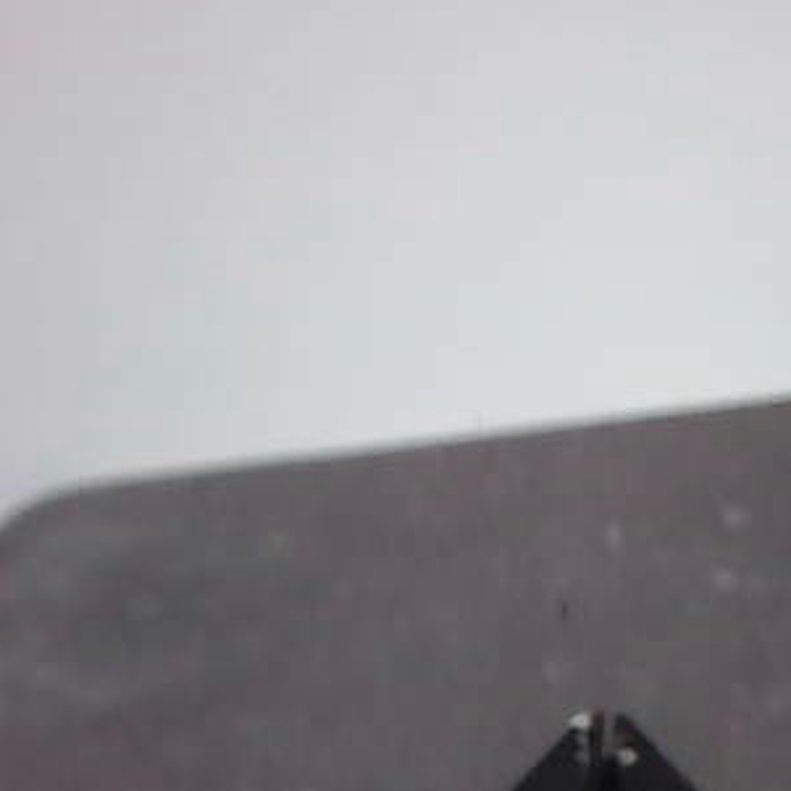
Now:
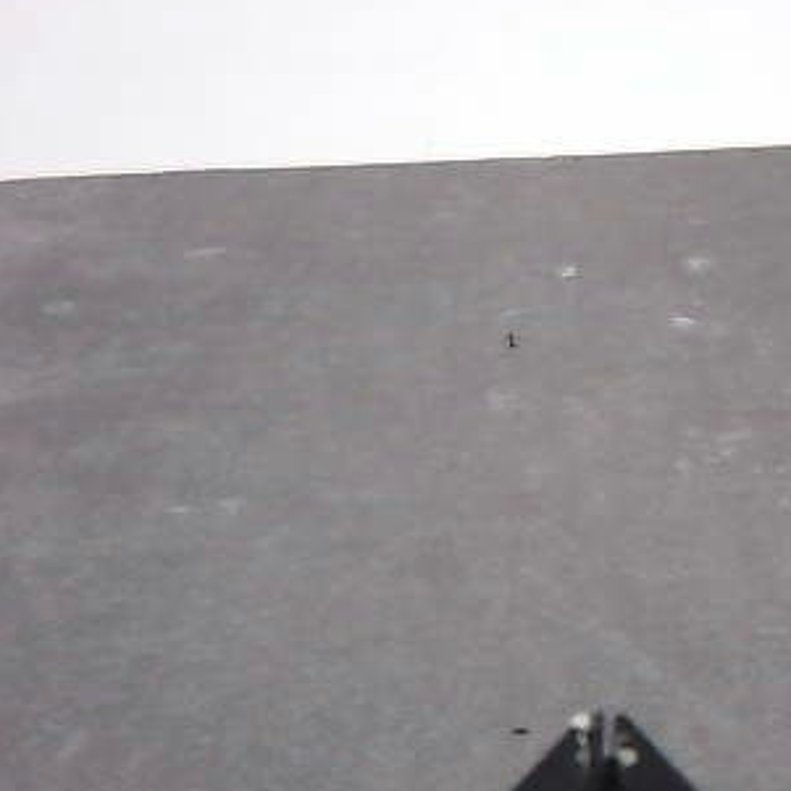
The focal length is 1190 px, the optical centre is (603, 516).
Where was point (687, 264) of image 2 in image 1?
[726, 519]
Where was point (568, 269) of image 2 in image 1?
[614, 533]
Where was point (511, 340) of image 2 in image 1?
[563, 609]
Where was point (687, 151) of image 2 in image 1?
[718, 406]
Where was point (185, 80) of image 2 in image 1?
[256, 381]
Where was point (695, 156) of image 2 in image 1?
[725, 410]
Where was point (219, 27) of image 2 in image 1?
[286, 334]
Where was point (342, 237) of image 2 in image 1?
[402, 515]
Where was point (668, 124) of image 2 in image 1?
[699, 384]
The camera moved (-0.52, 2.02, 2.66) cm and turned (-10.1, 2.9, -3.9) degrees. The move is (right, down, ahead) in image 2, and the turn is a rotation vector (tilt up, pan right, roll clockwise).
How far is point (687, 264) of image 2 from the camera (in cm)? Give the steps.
Same point in image 1: (726, 519)
Lens distortion: small
Corrected for the turn = (726, 519) rotated by (10.1, -2.9, 3.9) degrees = (673, 314)
Disparity in y = 314 − 264 = 50 px
Pixels from centre = 314 − 516 = -202 px
Depth = (focal length × move down − pixels from centre × move ahead) / disparity = (1190 × 2.02 − (-202) × 2.66) / 50 = (2403.8 − (-537.32)) / 50 = 2941.12 / 50 = 58.8 cm
